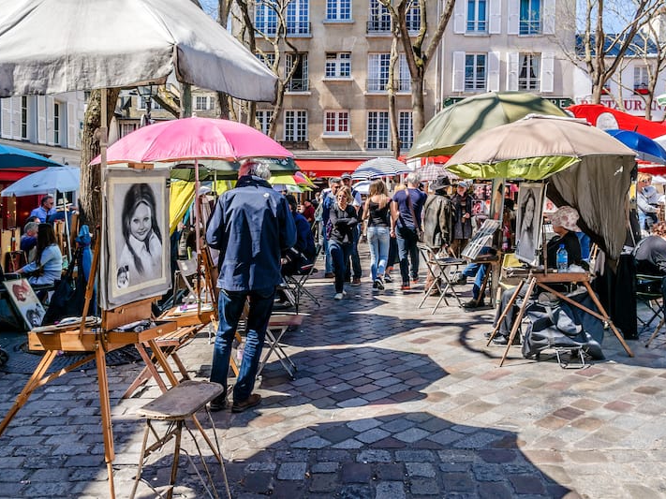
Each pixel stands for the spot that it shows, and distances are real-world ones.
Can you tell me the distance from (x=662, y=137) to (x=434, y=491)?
8381mm

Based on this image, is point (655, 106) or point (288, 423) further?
point (655, 106)

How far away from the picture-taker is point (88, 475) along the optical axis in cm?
392

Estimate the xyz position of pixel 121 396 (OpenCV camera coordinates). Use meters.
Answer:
(-1.71, 1.19, 5.39)

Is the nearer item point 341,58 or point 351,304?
point 351,304

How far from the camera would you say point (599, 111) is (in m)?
10.4

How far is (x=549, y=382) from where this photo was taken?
555cm

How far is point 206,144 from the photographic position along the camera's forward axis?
590 centimetres

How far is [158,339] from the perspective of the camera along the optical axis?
5.52m

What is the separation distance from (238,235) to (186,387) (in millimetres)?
1400

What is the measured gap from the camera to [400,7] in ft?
45.0

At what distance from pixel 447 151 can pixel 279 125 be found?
92.9 feet

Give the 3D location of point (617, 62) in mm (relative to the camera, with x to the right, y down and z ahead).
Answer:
(7273, -4785, 16786)

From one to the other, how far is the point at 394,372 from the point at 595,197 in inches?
111

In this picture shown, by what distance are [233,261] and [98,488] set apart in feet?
5.73

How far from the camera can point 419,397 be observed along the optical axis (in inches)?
206

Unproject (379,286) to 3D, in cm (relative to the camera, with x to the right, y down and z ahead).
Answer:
(76, 59, 1071)

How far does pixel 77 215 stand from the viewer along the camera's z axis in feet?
18.3

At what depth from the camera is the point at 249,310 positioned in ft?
16.6

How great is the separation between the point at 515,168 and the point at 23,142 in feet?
85.8

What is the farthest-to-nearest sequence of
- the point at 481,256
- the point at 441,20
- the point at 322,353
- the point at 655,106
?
the point at 655,106, the point at 441,20, the point at 481,256, the point at 322,353

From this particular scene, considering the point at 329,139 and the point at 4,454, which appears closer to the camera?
the point at 4,454

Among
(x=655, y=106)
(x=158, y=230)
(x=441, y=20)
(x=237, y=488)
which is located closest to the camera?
(x=237, y=488)
